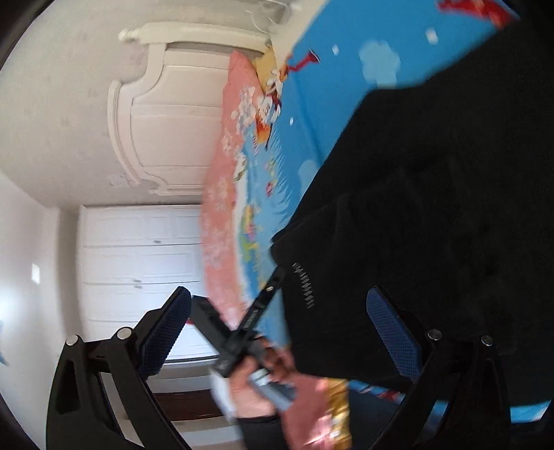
How far away from the viewer does the pants located at (434,207) sit?
119mm

Does the gap between the lens and the spot at (347,162) exceed 400mm? Write 1 for yes and 0 for no.
0

So is the spot at (356,70) further from the camera than 130mm, would you say? Write 1 for yes and 0 for no.
1

how much deeper in the frame is the white headboard located at (166,103) than the spot at (282,264)
484mm

Looking at this photo, is the spot at (158,294) or the spot at (281,393) farther from where the picture was taken?
the spot at (158,294)

am i right that the spot at (300,319) is further from camera than the spot at (181,202)
Write 1 for yes and 0 for no.
0

Compute the norm of the vector from the pants located at (434,207) to the spot at (281,393).
312mm

